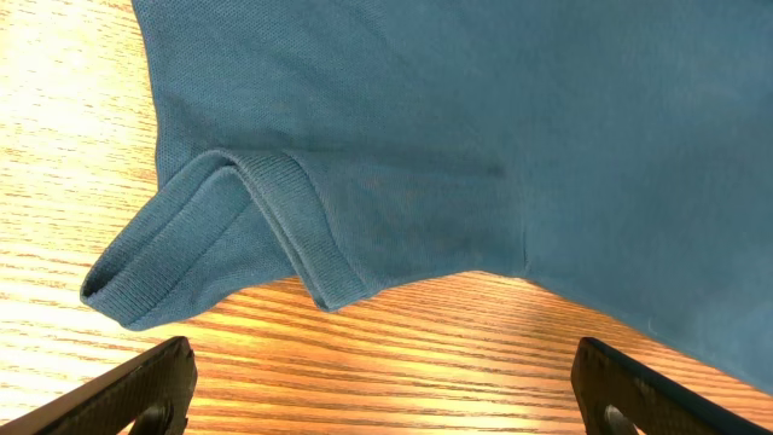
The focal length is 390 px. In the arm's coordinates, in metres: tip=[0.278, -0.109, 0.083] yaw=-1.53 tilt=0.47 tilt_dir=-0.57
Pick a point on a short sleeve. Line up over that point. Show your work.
Short sleeve: pixel (207, 243)
Where the gripper would land: (334, 282)
Error right in the image ≈ -0.052 m
Error up in the image ≈ 0.018 m
Image right, in the arm's axes = (cos(yaw), sin(yaw)) = (cos(-1.53), sin(-1.53)) = (0.041, -0.999)
Image up, in the arm's axes = (-sin(yaw), cos(yaw)) = (0.999, 0.041)
Move = error right × image right + error up × image up = -0.052 × (0.041, -0.999) + 0.018 × (0.999, 0.041) = (0.016, 0.053) m
Goal = tip + move = (0.278, -0.109) + (0.016, 0.053) = (0.294, -0.056) m
Length of the move = √(0.016² + 0.053²) = 0.055 m
Lined up before moving (within 0.02 m)? 0.055 ≥ 0.02, so no
